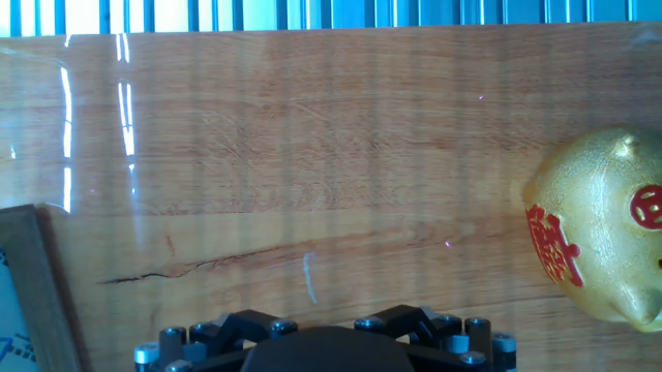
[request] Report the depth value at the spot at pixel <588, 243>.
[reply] 13.0 in
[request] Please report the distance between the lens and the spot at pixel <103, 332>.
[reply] 16.6 in
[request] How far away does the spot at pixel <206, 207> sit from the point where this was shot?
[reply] 16.7 in
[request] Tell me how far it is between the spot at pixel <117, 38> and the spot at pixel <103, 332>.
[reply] 10.4 in
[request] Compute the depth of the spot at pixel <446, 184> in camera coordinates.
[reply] 16.9 in
